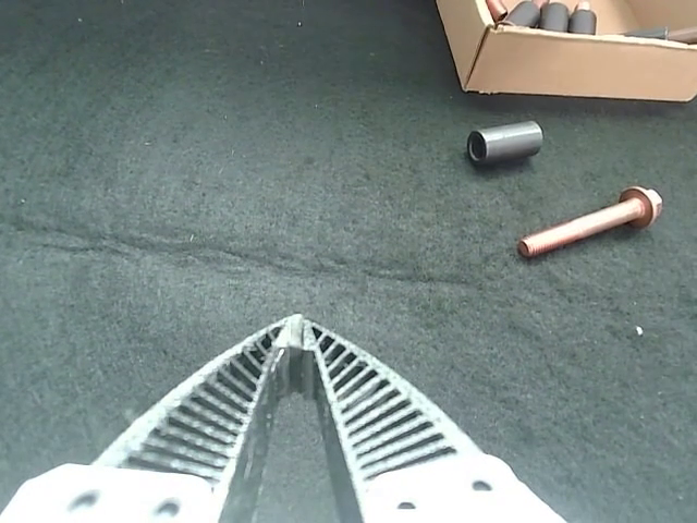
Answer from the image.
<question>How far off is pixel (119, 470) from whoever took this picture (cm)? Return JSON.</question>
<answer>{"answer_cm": 7.7}</answer>
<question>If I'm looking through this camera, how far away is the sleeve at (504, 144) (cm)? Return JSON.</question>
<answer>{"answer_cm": 23.5}</answer>
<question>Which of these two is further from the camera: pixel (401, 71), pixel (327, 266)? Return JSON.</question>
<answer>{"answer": "pixel (401, 71)"}</answer>
